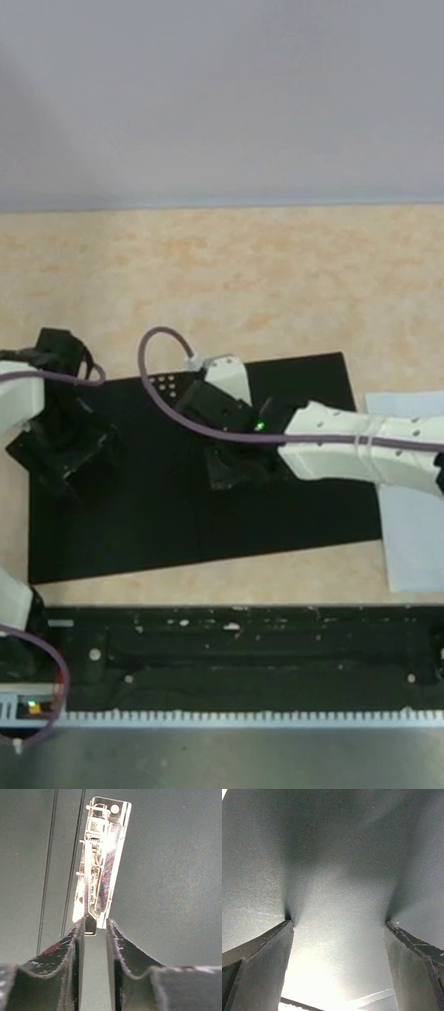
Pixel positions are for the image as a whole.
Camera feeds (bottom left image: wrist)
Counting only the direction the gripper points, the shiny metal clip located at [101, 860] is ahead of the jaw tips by 0.043 m.
